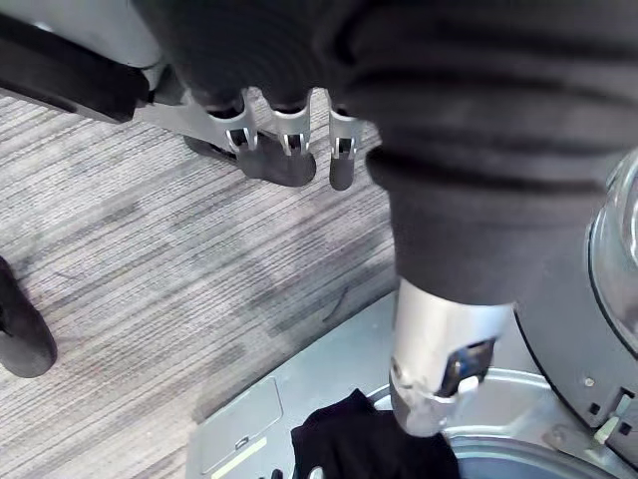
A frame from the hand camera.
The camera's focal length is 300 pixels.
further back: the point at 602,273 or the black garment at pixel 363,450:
black garment at pixel 363,450
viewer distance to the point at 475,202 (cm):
4.6
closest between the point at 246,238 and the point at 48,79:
point at 48,79
